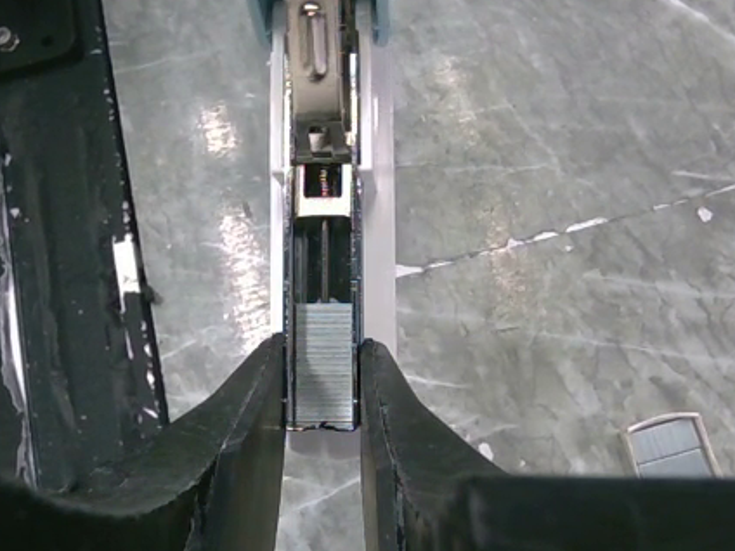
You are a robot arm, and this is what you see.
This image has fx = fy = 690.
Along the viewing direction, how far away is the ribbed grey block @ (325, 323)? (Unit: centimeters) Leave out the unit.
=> 14.2
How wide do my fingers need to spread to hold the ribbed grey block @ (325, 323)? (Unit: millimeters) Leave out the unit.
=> 12
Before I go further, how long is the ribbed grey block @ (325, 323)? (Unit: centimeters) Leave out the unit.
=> 2.4
